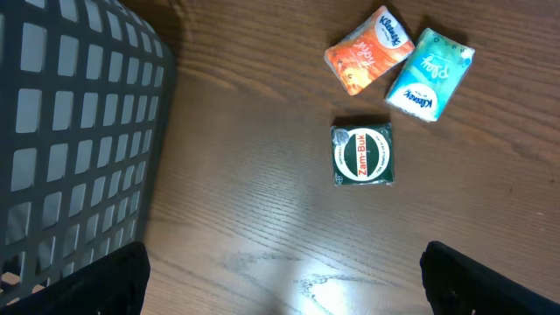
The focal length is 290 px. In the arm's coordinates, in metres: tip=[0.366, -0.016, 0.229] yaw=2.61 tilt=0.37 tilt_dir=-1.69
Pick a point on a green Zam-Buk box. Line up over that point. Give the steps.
Green Zam-Buk box: at (362, 143)
Spot straight below the gripper: (312, 162)
Offset right in the image ≈ 0.052 m
Offset up in the image ≈ 0.025 m
Image right, in the arm's axes = (cos(yaw), sin(yaw)) = (cos(2.61), sin(2.61)) = (-0.862, 0.507)
Image up, in the arm's axes = (-sin(yaw), cos(yaw)) = (-0.507, -0.862)
Move = offset right · image right + offset up · image up = 0.052 · (-0.862, 0.507) + 0.025 · (-0.507, -0.862) = (-0.057, 0.005) m
New position = tip + move = (0.366, -0.016) + (-0.057, 0.005) = (0.309, -0.011) m
Distance to move = √((-0.057)² + 0.005²) = 0.057 m
Lined up to begin with (within 0.02 m)? 0.057 ≥ 0.02, so no
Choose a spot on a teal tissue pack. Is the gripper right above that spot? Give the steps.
Teal tissue pack: at (436, 66)
Spot straight below the gripper: (312, 162)
Offset right in the image ≈ 0.115 m
Offset up in the image ≈ 0.099 m
Image right, in the arm's axes = (cos(yaw), sin(yaw)) = (cos(2.61), sin(2.61)) = (-0.862, 0.507)
Image up, in the arm's axes = (-sin(yaw), cos(yaw)) = (-0.507, -0.862)
Move = offset right · image right + offset up · image up = 0.115 · (-0.862, 0.507) + 0.099 · (-0.507, -0.862) = (-0.149, -0.027) m
New position = tip + move = (0.366, -0.016) + (-0.149, -0.027) = (0.217, -0.043) m
Distance to move = √((-0.149)² + (-0.027)²) = 0.151 m
Lined up (within 0.02 m)? 0.151 ≥ 0.02, so no
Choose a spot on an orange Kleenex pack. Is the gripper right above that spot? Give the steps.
Orange Kleenex pack: at (378, 45)
Spot straight below the gripper: (312, 162)
Offset right in the image ≈ 0.061 m
Offset up in the image ≈ 0.119 m
Image right, in the arm's axes = (cos(yaw), sin(yaw)) = (cos(2.61), sin(2.61)) = (-0.862, 0.507)
Image up, in the arm's axes = (-sin(yaw), cos(yaw)) = (-0.507, -0.862)
Move = offset right · image right + offset up · image up = 0.061 · (-0.862, 0.507) + 0.119 · (-0.507, -0.862) = (-0.113, -0.072) m
New position = tip + move = (0.366, -0.016) + (-0.113, -0.072) = (0.253, -0.088) m
Distance to move = √((-0.113)² + (-0.072)²) = 0.134 m
Lined up (within 0.02 m)? 0.134 ≥ 0.02, so no
